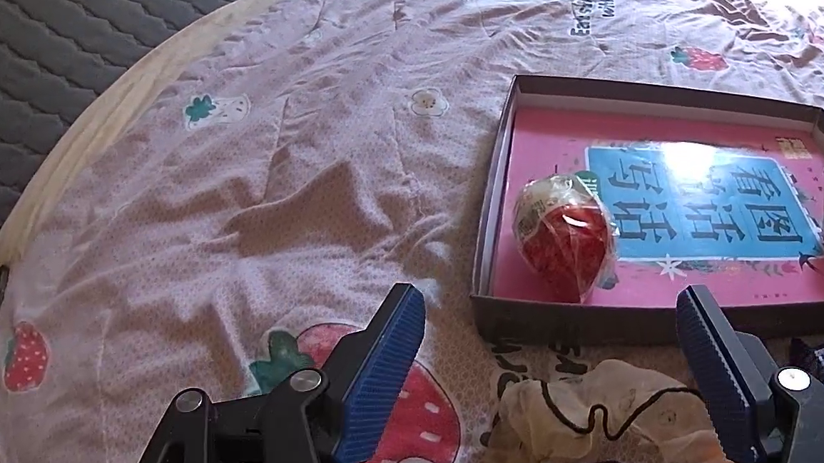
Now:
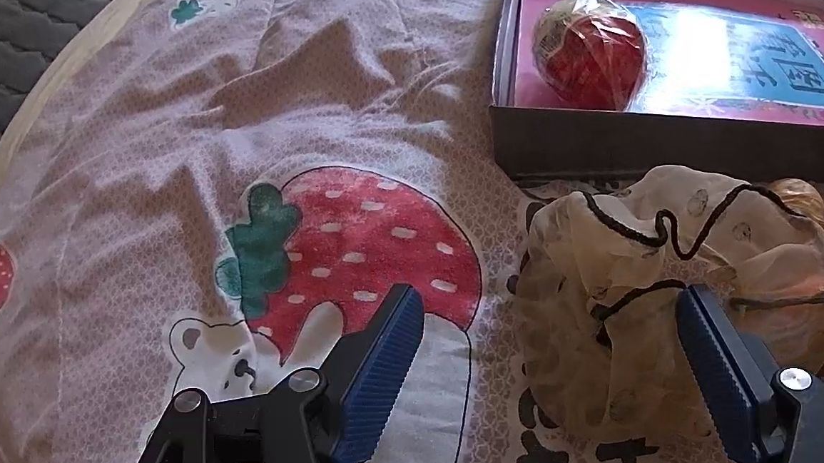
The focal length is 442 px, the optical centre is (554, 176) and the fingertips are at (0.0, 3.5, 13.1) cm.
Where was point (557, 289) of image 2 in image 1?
[518, 447]
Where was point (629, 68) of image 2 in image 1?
[594, 257]
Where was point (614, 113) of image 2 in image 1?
[574, 305]
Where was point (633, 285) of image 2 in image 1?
[569, 457]
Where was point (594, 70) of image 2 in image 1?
[562, 261]
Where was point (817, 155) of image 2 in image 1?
[767, 323]
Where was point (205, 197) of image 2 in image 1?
[231, 334]
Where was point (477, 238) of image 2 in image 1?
[458, 401]
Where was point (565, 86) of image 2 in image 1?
[537, 270]
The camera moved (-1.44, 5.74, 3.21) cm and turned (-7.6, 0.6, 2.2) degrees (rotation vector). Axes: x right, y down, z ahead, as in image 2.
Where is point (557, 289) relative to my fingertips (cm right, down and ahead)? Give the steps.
Same point in image 1: (518, 447)
Lens distortion: too large to triangulate
Estimated depth ≈ 13.7 cm
Right of the camera = (x - centre x) × depth / focal length = (557 - 554) × 13.7 / 442 = 0.1 cm
Down from the camera = (y - centre y) × depth / focal length = (289 - 176) × 13.7 / 442 = 3.5 cm
Offset = (right, down, depth) - fingertips = (0.1, 3.5, 13.7) - (0.0, 3.5, 13.1) = (0.1, 0.0, 0.6) cm
Is that point where the fingertips would close? maybe
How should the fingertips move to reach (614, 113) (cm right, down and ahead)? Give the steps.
Same point in image 1: (574, 305)
Lens distortion: small
With the camera's turn undone = (574, 305) rotated by (7.6, -0.6, -2.2) degrees = (573, 243)
Disparity in y = 243 - 113 = 130 px
Pixels from centre = 243 - 176 = 67 px
Depth = (focal length × move down - pixels from centre × move ahead) / disparity = (442 × 5.74 - 67 × 3.21) / 130 = (2537.08 - 215.07) / 130 = 2322.01 / 130 = 17.9 cm
Right of the camera = (x - centre x) × depth / focal length = (614 - 554) × 17.9 / 442 = 2.4 cm
Down from the camera = (y - centre y) × depth / focal length = (113 - 176) × 17.9 / 442 = -2.6 cm
Offset = (right, down, depth) - fingertips = (2.4, -2.6, 17.9) - (0.0, 3.5, 13.1) = (2.4, -6.1, 4.8) cm
Is that point where the fingertips would close? no
